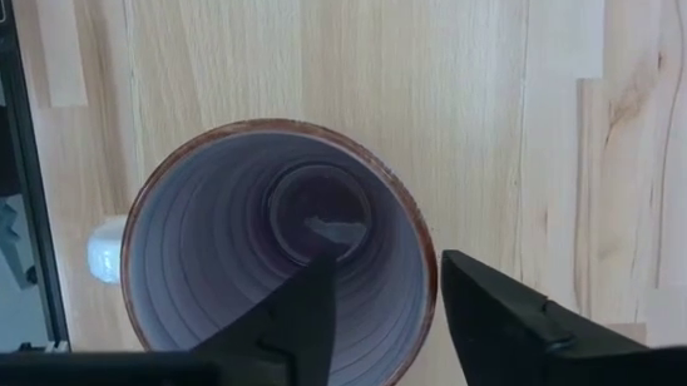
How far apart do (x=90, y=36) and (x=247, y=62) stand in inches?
5.46

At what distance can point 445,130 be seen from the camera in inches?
13.51

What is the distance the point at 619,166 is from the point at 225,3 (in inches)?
14.16

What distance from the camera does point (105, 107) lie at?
35.9cm

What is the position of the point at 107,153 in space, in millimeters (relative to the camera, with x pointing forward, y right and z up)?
(365, -211, 35)

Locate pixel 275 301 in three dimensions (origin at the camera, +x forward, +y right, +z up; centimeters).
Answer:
(7.5, -1.2, -2.0)

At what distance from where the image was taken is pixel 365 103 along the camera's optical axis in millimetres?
345

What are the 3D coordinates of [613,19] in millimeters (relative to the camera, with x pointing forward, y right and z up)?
(322, 218, 140)

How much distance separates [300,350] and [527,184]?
0.326m

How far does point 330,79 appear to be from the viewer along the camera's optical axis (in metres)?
0.344

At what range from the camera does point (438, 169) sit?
0.348m

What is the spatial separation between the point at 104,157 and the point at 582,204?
0.422 metres

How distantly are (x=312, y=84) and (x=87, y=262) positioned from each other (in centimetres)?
26.7

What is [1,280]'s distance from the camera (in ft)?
3.084

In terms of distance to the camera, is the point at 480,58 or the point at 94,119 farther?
the point at 94,119

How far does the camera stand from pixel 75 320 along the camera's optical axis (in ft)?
1.279

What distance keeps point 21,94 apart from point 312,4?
27.1cm

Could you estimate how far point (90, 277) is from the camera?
0.382m

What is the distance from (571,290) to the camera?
35.4cm
